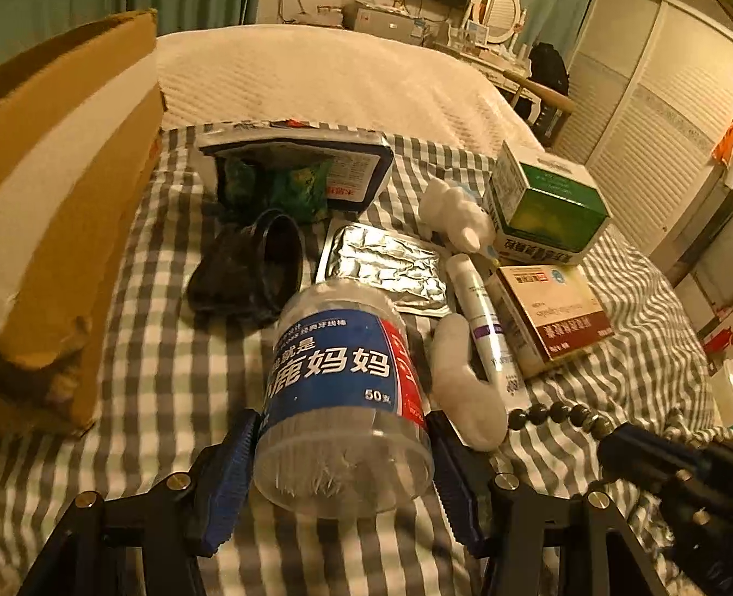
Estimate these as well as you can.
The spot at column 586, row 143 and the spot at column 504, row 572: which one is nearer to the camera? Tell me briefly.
I'd say the spot at column 504, row 572.
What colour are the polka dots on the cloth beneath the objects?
The cloth is checked, not polka-dotted.
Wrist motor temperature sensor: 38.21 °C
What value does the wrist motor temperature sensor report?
38.21 °C
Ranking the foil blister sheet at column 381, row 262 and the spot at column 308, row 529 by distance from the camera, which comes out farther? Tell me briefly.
It would be the foil blister sheet at column 381, row 262.
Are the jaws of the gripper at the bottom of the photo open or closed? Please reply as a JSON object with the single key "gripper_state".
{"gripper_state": "open"}
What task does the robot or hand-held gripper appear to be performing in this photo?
Grasping a clear plastic container
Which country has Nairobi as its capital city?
Kenya
